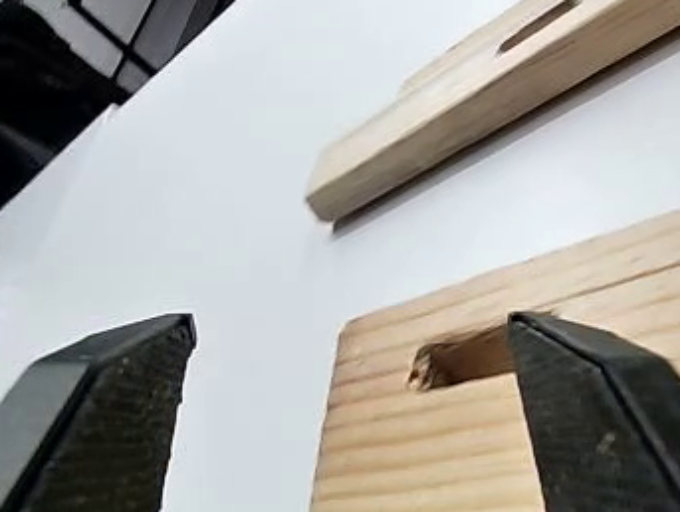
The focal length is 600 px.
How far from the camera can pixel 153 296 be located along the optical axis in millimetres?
356

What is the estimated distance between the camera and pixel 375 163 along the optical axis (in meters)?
0.244

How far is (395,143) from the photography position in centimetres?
23.8

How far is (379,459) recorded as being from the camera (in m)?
0.146

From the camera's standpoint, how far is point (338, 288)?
9.60 inches

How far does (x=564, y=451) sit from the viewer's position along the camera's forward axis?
77 mm

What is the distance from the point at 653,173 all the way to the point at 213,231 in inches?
9.52

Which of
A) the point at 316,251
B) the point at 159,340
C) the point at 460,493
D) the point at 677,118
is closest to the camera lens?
the point at 159,340

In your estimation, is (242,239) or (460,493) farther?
(242,239)

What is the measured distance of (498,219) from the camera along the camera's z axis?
0.205 m

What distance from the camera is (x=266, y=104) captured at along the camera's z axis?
15.95 inches

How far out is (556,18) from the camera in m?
0.215

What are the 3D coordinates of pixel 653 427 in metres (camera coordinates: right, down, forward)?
(0.032, 0.018, 0.061)

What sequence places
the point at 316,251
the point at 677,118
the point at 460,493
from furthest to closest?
the point at 316,251, the point at 677,118, the point at 460,493

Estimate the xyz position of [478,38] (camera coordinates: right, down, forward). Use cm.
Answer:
(5.6, -8.8, 25.0)

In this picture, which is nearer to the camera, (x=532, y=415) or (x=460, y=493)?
(x=532, y=415)

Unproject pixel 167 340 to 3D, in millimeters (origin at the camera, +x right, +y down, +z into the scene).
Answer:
(-26, 13, 90)

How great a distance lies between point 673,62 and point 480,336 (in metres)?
0.114

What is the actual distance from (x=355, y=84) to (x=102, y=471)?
29.1 centimetres

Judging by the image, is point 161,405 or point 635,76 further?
point 635,76

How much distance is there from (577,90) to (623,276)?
104mm

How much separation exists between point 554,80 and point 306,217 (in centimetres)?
12.7
